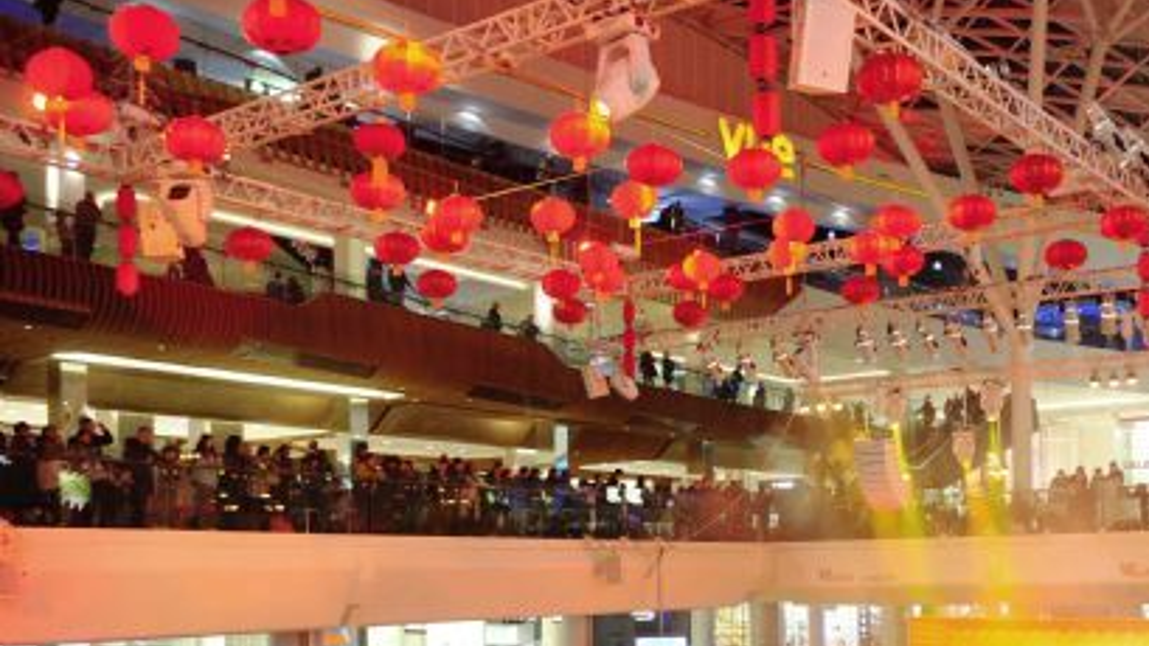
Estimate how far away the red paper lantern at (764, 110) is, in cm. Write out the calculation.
Edges: (766, 88), (766, 138)
True size ≈ 32.9 cm
Apparent size = 138 - 88 = 50 px
Focal length ≈ 1440 px
Depth = focal length × true size / apparent size = 1440 × 32.9 / 50 = 947.5 cm
